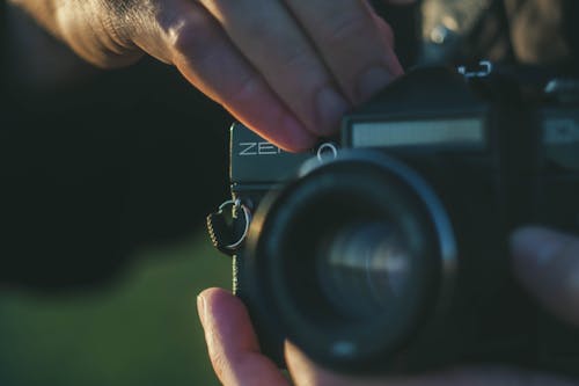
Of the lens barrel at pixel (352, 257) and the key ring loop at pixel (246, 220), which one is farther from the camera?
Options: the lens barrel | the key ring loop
the key ring loop
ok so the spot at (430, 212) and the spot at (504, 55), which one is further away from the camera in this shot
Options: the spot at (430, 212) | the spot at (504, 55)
the spot at (504, 55)
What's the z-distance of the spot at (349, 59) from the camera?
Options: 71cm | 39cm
39cm
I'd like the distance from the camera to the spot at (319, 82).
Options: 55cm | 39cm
39cm
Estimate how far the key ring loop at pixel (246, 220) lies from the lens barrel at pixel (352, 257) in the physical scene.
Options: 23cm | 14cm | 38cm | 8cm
8cm
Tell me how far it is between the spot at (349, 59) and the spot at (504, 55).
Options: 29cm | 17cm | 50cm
17cm
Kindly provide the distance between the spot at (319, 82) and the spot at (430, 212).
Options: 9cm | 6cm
6cm
